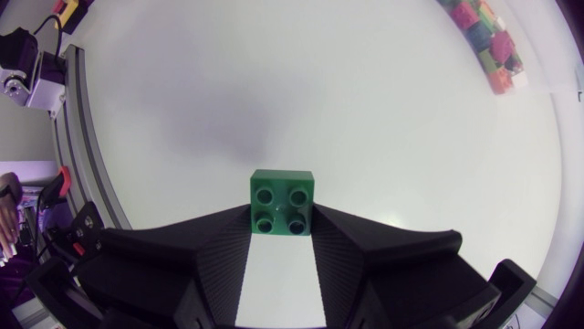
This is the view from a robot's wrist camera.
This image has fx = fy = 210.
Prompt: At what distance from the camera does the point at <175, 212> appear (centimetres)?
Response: 18.3

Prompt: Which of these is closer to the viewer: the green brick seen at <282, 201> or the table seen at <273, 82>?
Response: green brick

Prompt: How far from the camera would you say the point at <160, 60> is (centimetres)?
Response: 18.6

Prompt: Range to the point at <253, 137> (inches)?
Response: 7.1

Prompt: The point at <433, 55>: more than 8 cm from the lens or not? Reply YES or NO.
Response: YES.

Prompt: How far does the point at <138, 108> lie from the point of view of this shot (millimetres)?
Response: 187

